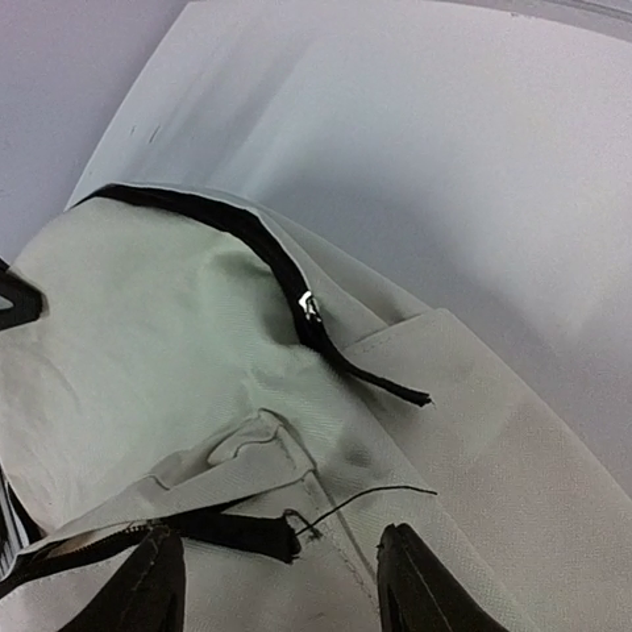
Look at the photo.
| TCP approach offset of the black zipper at <220, 216> (cm) | 11.4 |
| the black zipper at <220, 216> offset from gripper (L/R) (cm; count right as positive) | -2.8 |
| Tool tip up/down in camera frame to the black zipper at <220, 216> | up |
